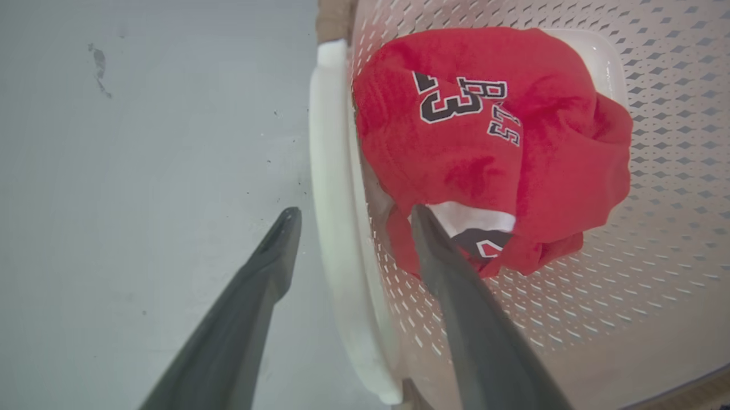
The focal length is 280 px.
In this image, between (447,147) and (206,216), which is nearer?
(447,147)

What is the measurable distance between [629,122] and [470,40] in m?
0.113

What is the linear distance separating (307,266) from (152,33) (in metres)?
0.235

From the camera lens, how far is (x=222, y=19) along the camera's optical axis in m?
0.221

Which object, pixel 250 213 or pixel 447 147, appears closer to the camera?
pixel 447 147

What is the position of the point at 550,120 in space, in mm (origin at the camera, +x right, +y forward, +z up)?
(114, 168, 47)

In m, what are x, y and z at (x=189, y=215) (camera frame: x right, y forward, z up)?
(-0.155, 0.243, -0.017)

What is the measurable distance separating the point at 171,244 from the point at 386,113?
0.721 feet

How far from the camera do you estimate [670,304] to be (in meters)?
0.187

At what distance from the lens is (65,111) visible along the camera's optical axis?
222 mm

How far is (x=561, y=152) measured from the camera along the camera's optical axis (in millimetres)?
168

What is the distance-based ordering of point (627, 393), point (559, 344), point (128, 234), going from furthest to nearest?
point (128, 234), point (559, 344), point (627, 393)

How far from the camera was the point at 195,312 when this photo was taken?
253 millimetres

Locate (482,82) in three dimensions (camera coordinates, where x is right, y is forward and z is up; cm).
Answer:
(7.1, 16.7, 6.8)

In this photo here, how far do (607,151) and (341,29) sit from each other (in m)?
0.172

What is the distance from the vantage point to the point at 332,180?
3.33 inches

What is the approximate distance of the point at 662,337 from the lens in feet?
0.547

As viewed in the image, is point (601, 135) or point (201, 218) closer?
point (601, 135)

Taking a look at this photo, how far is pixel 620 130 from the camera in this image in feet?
0.543

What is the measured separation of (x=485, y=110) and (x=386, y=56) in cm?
7.0

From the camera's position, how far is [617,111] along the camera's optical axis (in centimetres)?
16.8

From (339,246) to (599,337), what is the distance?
20.7cm

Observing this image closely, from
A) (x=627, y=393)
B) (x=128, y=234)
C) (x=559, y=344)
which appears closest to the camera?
(x=627, y=393)
